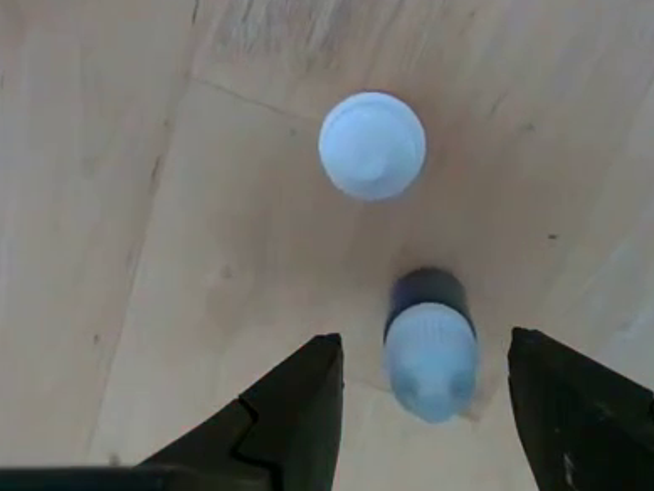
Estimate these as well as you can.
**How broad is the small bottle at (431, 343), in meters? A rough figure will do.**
0.02 meters

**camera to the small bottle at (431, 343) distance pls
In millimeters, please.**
104 millimeters

